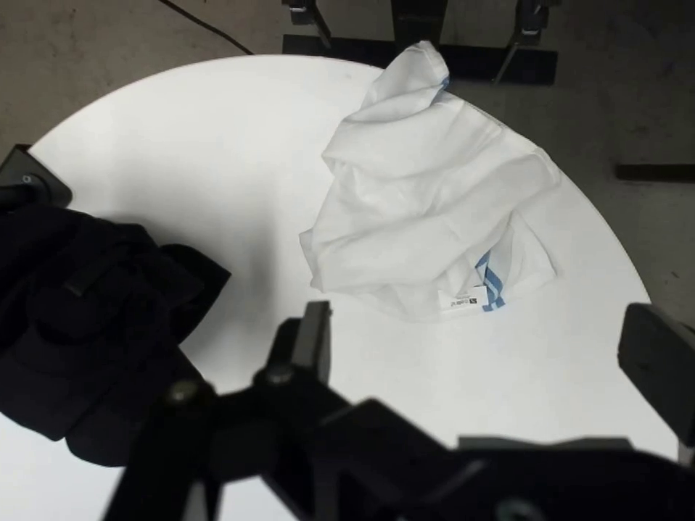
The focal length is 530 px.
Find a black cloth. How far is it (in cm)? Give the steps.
Pixel: (58, 308)
Opposite edges: (15, 420), (104, 220)
Span in the image = √((104 − 15)² + (420 − 220)²) = 219 px
Real span ≈ 14.1 cm
Distance = focal length × real span / span in the image = 530 × 14.1 / 219 = 34.1 cm
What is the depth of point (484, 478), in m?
0.078
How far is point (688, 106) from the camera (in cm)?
118.4
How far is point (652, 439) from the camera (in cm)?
57.0
